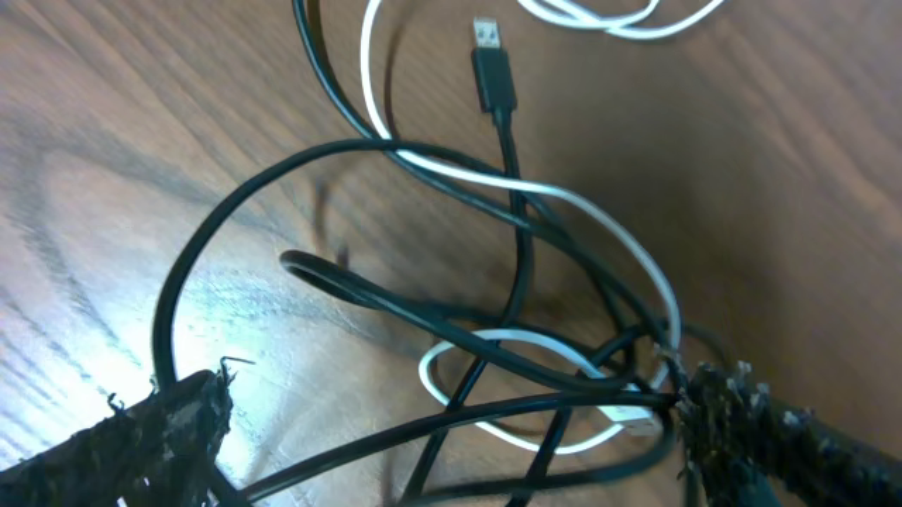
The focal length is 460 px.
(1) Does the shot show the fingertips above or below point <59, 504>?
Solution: above
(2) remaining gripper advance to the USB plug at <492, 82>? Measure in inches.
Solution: 5.4
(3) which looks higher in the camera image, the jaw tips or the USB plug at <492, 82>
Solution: the USB plug at <492, 82>
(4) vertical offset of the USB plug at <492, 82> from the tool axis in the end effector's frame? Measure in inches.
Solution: 2.2 up
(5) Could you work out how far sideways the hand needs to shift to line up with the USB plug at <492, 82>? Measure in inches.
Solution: 0.7 to the right
